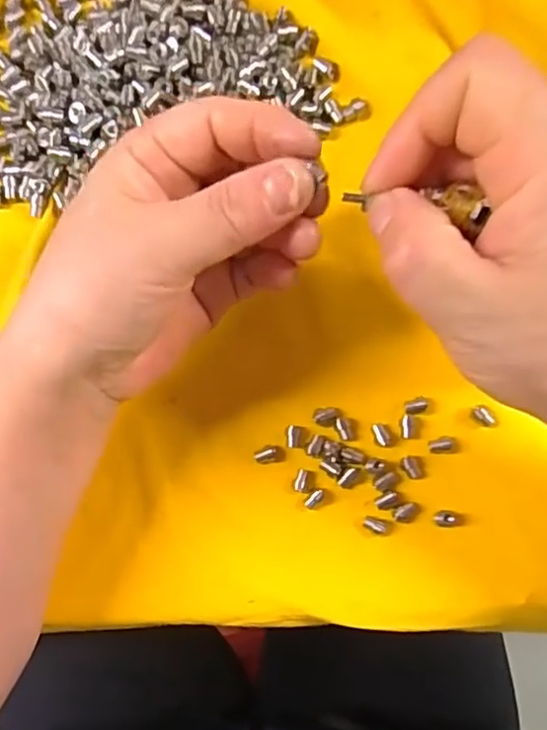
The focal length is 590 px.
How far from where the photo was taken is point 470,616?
260 mm

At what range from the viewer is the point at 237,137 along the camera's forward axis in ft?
0.68

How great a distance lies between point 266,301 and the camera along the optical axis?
279 millimetres

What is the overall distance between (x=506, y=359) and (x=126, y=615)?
195 mm

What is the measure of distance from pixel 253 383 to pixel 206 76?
0.14 meters

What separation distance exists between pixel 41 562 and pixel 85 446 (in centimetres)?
5.4

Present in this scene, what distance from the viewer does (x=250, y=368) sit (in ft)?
0.91

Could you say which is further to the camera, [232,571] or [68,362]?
[232,571]

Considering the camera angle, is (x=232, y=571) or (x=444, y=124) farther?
(x=232, y=571)

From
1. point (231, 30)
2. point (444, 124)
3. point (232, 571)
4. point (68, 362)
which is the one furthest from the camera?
point (231, 30)

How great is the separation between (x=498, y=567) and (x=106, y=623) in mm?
184

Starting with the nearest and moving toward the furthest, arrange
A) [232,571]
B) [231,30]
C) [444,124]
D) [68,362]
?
[444,124] → [68,362] → [232,571] → [231,30]

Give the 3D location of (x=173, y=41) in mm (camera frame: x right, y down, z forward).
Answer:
(-47, -133, 299)

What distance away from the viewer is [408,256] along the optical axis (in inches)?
6.94

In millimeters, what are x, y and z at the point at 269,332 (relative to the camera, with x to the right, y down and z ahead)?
(-4, -8, 279)

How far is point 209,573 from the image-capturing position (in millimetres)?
258

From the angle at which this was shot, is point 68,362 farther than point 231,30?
No

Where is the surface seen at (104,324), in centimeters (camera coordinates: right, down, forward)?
(-5.6, -0.9, 19.6)

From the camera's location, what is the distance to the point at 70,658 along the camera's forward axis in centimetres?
38.2

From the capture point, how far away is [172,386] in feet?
0.89

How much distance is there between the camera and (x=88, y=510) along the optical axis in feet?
0.85

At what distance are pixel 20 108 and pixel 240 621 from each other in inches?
10.26

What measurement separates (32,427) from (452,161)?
6.21 inches
